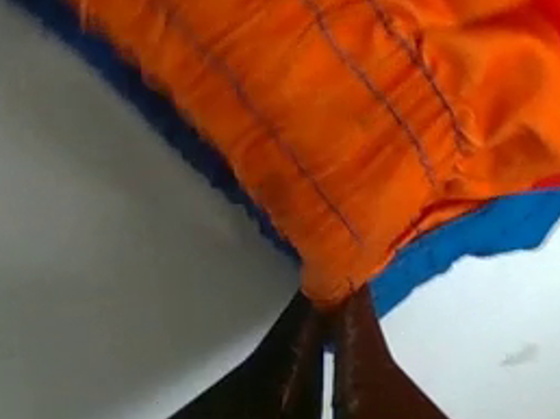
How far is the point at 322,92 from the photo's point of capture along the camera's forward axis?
125mm

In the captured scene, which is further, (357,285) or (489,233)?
(489,233)

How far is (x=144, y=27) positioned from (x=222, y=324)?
5.6 cm

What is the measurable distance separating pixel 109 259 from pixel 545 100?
0.076 metres

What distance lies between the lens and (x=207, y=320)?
0.148 metres

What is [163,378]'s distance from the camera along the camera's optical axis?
148 millimetres

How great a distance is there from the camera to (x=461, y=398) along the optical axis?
0.611ft

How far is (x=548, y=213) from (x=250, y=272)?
6.7cm

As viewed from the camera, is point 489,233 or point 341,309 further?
point 489,233

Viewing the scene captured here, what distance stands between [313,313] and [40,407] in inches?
1.82

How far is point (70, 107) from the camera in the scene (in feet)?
0.410

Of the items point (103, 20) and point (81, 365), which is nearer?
point (103, 20)

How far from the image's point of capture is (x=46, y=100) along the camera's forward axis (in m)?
0.123

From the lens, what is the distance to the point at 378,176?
13.1cm

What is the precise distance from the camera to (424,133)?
133 mm

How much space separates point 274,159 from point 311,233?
0.013 metres

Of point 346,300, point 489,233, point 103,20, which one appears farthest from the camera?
point 489,233

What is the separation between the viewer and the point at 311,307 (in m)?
0.133

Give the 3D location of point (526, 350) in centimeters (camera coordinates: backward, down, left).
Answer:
(-19.2, 3.2, -5.7)

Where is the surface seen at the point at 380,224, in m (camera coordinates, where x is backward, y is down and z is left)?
(-0.132, 0.002, -0.016)

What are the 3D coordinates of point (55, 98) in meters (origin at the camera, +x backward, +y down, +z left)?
(-0.124, -0.016, 0.031)

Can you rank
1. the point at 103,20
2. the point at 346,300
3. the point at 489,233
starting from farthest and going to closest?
the point at 489,233 → the point at 346,300 → the point at 103,20

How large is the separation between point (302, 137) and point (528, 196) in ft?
0.200
